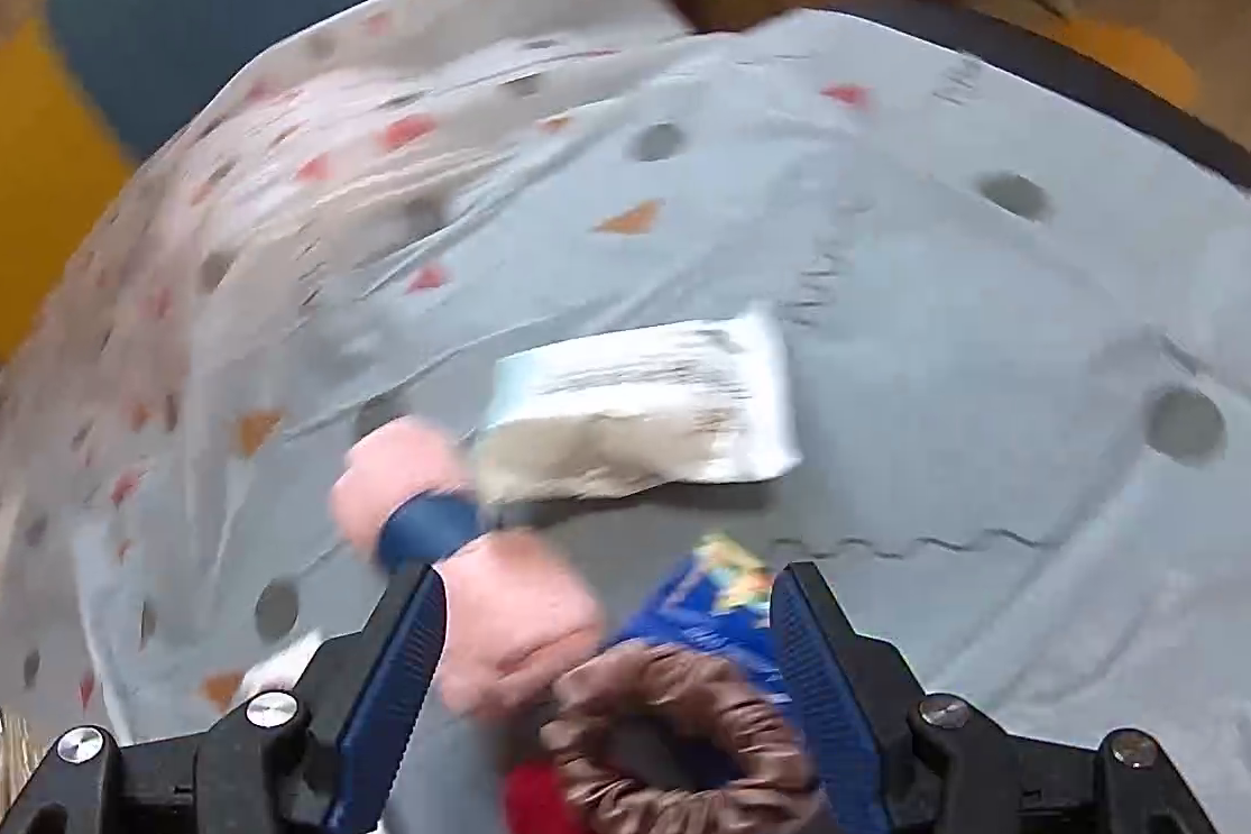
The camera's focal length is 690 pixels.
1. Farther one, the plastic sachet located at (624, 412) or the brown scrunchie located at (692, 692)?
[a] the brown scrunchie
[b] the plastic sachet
[b] the plastic sachet
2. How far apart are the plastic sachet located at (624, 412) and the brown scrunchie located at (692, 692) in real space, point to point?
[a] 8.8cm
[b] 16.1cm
[a] 8.8cm
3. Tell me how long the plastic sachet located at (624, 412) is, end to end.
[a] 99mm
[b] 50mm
[a] 99mm
